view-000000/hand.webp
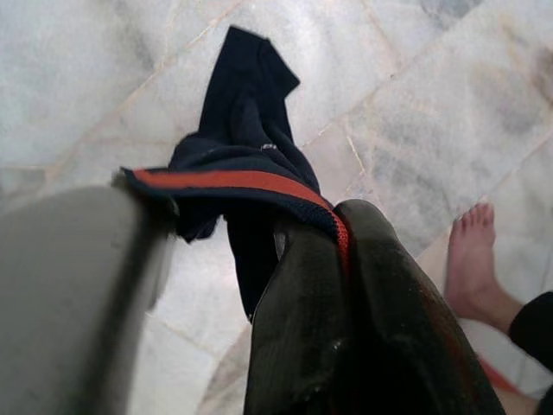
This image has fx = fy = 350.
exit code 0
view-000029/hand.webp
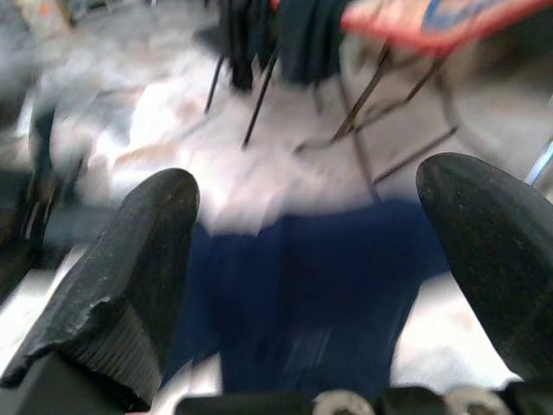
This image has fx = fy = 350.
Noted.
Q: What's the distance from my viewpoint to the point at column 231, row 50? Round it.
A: Estimated at 89 centimeters.
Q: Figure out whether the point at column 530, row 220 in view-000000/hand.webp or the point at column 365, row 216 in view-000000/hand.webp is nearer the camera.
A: I'd say the point at column 365, row 216 in view-000000/hand.webp.
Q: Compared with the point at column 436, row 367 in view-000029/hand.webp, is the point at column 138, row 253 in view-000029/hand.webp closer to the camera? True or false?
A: True
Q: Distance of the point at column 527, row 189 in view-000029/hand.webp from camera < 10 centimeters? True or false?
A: True
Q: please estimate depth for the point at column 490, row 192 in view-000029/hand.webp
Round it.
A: Looks like 7 centimeters.
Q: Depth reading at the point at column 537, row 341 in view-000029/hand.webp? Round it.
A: 6 centimeters from the camera.
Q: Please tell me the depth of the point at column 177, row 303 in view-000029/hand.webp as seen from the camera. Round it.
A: About 8 centimeters from the camera.
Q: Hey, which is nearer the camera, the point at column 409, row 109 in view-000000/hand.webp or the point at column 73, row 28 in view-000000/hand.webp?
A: That would be the point at column 73, row 28 in view-000000/hand.webp.
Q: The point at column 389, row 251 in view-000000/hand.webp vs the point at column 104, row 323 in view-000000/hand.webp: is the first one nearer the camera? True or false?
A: True
